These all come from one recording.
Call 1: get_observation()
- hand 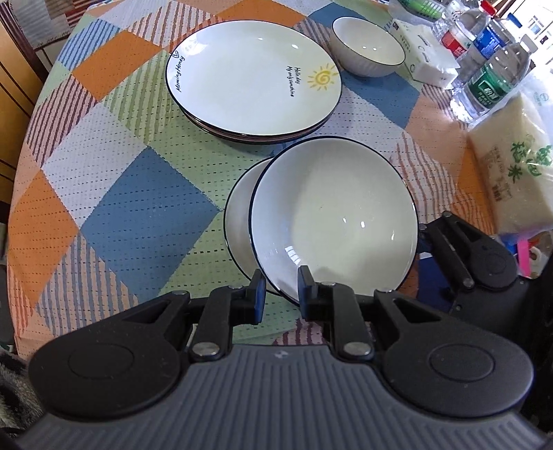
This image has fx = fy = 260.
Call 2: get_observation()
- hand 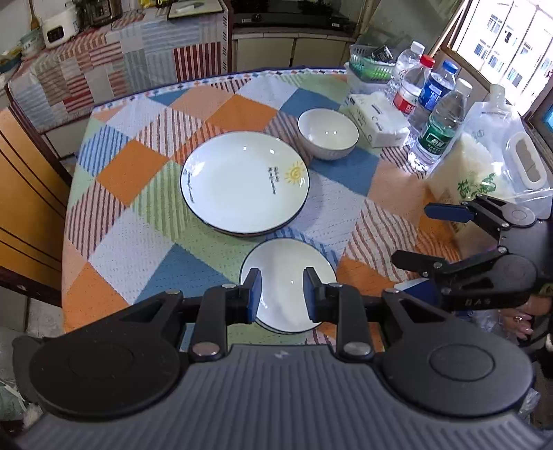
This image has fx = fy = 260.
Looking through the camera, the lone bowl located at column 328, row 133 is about 49.4 cm away.
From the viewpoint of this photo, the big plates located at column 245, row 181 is 42.5 cm away.
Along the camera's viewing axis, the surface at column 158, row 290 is 34.2 cm out.
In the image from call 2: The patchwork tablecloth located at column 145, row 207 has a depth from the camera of 40.7 cm.
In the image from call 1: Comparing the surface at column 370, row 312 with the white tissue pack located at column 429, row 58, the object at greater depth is the white tissue pack located at column 429, row 58.
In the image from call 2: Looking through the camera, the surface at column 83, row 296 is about 31.4 cm away.
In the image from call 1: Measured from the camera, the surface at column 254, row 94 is 27.8 cm away.
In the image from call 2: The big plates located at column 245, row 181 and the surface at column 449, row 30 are 93.1 cm apart.
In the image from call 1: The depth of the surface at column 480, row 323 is 11.2 cm.
